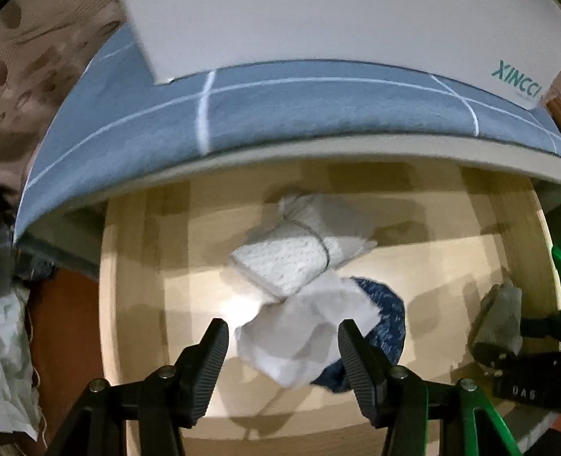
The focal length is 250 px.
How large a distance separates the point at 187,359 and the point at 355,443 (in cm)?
18.4

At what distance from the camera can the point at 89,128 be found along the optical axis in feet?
0.305

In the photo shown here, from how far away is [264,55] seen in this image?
103 mm

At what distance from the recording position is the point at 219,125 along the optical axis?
0.083m

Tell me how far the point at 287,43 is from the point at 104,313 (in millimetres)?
188

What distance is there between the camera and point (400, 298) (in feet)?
0.611

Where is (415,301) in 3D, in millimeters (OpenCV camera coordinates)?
(126, 65, 199)

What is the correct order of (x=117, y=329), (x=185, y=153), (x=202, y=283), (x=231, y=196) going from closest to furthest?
(x=185, y=153) → (x=117, y=329) → (x=202, y=283) → (x=231, y=196)

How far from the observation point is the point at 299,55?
10.5 cm

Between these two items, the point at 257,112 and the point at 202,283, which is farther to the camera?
the point at 202,283

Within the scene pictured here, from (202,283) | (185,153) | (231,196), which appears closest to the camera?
(185,153)

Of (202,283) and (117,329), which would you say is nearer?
(117,329)

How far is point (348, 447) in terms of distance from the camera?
146 millimetres

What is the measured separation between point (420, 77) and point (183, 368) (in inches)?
6.90

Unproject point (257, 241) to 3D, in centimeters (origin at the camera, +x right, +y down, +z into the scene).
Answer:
(-1.6, 0.9, 17.1)

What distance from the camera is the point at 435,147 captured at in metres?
0.092

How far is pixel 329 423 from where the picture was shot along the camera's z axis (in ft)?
0.523

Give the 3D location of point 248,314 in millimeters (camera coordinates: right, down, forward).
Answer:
(-27, 71, 197)

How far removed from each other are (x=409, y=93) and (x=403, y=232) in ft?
0.526

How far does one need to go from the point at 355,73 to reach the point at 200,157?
0.264 feet

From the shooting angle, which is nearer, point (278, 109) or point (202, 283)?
point (278, 109)

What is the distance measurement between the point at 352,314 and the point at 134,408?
125mm

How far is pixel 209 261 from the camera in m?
0.213
